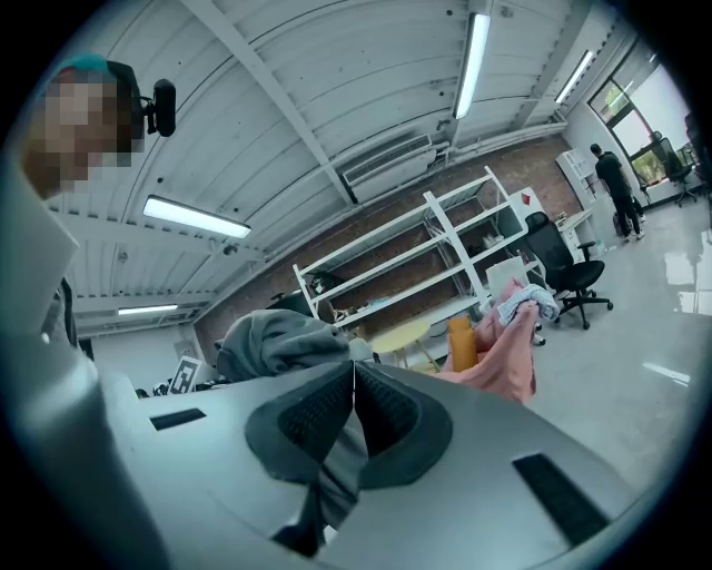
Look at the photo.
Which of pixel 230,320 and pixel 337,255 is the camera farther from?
Pixel 230,320, it's more distant.
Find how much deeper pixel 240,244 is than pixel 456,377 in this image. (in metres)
About 1.86 m further away.
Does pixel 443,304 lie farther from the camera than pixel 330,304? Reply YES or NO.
NO
